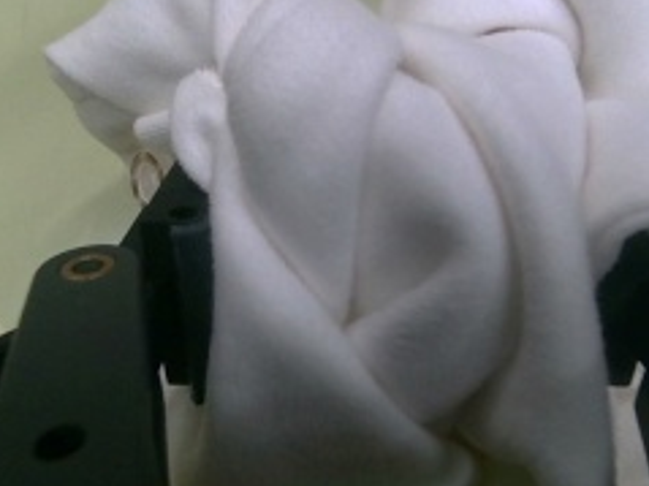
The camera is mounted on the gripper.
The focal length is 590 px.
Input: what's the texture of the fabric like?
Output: it looks soft and slightly fuzzy, with smooth thick folds.
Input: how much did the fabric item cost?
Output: can't tell from the photo
Input: depth of pixel x=229, y=367
Roughly is fine. Reply in plain English.
Output: Pixel x=229, y=367 has a depth from the camera of 8 cm.
Input: Next, the distance between the cloth seen at x=443, y=240 and pixel x=520, y=351. Roughly is fine. Reply in plain English.
Output: The segment joining the cloth seen at x=443, y=240 and pixel x=520, y=351 has a length of 2 cm.
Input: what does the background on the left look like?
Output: a plain pale green surface
Input: Find the distance between the cloth seen at x=443, y=240 and the camera. Roughly is fine. Reply in plain English.
Output: The cloth seen at x=443, y=240 sits 7 cm from the camera.
